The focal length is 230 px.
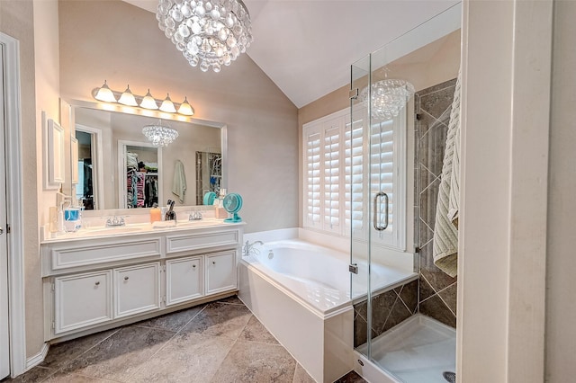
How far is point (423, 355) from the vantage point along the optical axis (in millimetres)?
1763

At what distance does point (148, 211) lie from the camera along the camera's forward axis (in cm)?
248

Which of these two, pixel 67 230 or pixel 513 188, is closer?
pixel 513 188

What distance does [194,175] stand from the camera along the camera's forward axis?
274cm

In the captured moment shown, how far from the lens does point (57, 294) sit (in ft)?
5.71

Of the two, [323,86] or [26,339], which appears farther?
[323,86]

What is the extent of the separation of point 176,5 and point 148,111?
3.98ft

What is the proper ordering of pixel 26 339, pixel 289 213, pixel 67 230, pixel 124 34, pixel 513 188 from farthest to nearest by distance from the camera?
pixel 289 213, pixel 124 34, pixel 67 230, pixel 26 339, pixel 513 188

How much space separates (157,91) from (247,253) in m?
2.05

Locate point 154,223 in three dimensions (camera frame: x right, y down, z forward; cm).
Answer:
(-136, 32, 237)

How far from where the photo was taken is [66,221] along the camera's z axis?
195cm

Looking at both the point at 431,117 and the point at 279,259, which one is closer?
the point at 431,117

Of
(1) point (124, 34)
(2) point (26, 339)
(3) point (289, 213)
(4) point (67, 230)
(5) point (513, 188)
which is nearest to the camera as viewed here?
(5) point (513, 188)

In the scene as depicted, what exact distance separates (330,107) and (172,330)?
2.92 meters

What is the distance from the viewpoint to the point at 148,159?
2.49 m

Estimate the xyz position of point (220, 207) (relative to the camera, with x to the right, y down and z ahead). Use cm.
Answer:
(-81, 19, 280)

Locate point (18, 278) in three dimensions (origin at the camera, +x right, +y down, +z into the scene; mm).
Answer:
(-1747, 563, 1510)

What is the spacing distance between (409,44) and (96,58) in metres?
2.88

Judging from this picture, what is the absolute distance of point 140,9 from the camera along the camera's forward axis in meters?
2.43

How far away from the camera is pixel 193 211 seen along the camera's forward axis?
2.73m

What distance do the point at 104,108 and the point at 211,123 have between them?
1.02 metres

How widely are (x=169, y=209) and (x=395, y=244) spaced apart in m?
2.35

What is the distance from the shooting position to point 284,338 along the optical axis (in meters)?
1.81
